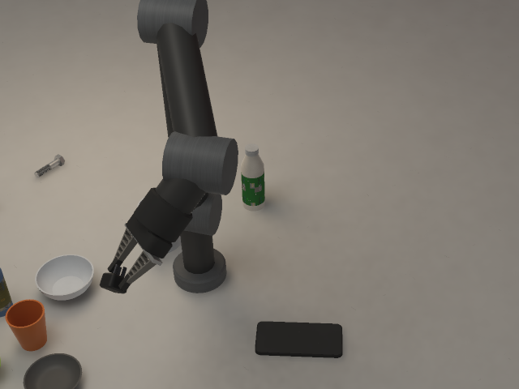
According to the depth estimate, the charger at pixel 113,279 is four feet from the camera.
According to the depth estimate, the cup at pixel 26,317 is five feet from the camera.
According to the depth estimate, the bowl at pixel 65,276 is five feet from the camera.
